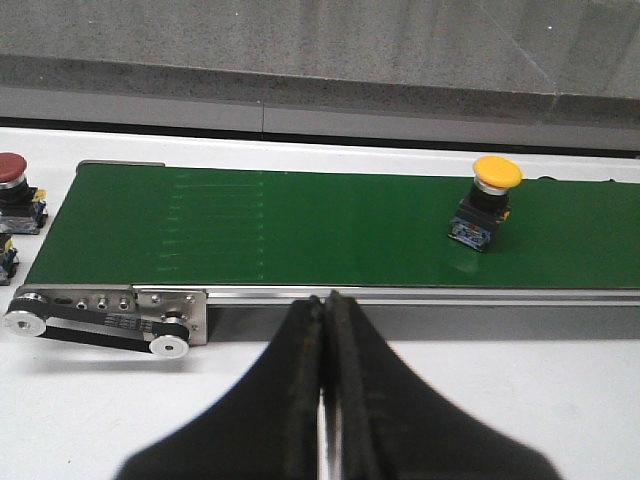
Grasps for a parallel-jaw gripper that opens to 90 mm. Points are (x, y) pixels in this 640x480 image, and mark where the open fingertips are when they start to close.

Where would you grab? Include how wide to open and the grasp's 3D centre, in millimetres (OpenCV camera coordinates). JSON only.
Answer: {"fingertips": [[451, 186], [522, 211]], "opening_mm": 60, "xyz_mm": [138, -16, 412]}

